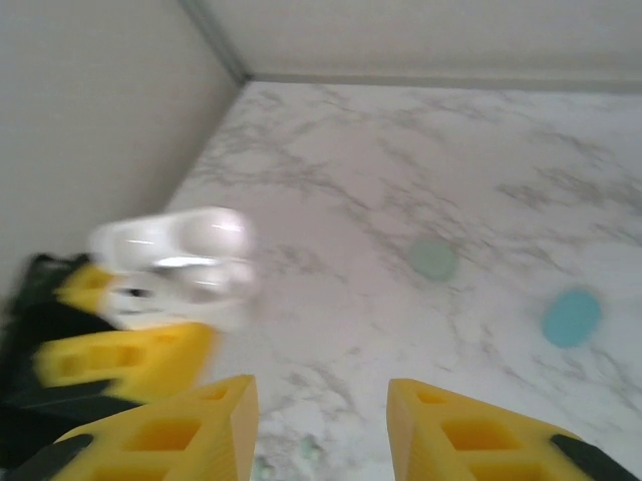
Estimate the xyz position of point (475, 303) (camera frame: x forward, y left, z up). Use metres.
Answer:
(0.448, -0.176, -0.068)

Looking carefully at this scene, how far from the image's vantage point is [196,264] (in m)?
0.154

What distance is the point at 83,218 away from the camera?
689 millimetres

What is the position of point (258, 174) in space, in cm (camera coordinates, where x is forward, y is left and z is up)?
(69.4, 11.0, 12.1)

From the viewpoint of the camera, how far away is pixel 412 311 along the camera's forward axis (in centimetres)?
47.2

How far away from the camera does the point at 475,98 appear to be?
0.586 meters

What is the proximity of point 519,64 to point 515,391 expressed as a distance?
45.6 cm

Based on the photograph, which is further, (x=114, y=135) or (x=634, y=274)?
(x=114, y=135)

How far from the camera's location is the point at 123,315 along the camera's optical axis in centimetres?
15.0

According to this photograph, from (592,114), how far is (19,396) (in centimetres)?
61.9

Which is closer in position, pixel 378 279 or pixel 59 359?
pixel 59 359

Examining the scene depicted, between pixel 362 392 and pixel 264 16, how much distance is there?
0.653m

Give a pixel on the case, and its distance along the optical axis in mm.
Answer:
(176, 261), 154 mm

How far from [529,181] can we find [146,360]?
489 mm

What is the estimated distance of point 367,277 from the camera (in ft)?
1.697

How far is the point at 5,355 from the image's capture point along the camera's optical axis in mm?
160

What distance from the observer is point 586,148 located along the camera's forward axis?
1.581 ft

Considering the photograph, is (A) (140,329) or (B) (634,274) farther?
(B) (634,274)
